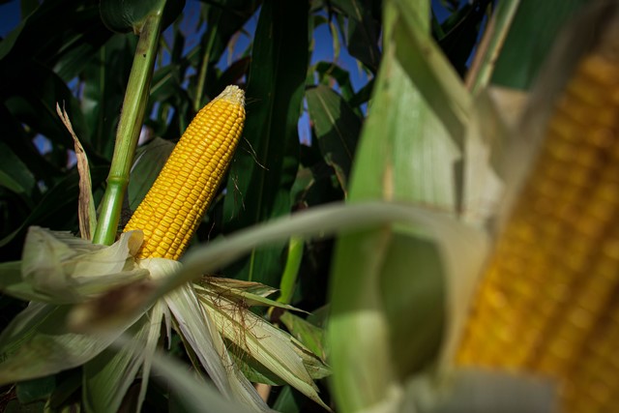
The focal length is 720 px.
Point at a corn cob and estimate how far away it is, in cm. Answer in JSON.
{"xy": [190, 177], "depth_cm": 68.0}
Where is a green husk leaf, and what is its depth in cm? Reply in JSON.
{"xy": [77, 264], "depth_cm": 55.5}
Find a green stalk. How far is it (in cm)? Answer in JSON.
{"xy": [128, 130], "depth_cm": 65.9}
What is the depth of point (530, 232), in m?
0.382
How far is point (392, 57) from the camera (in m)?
0.419
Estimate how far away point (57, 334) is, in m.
0.550
